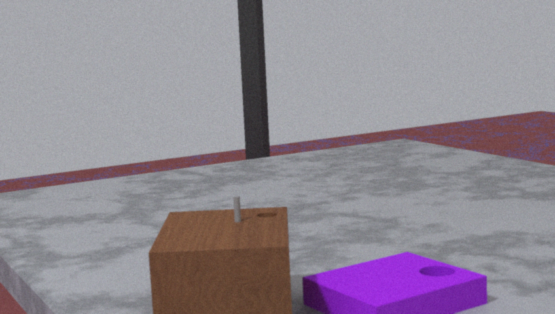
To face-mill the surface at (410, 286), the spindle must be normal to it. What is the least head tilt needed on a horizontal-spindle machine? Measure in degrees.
~90 deg.

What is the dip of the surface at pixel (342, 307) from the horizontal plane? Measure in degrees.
~90 deg.

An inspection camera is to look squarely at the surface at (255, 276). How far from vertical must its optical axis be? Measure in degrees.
~90 deg.

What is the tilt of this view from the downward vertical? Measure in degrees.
~80 deg.

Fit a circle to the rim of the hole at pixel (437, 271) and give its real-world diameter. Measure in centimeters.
~2 centimeters.

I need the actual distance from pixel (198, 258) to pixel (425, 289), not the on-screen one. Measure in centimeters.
~14 centimeters.

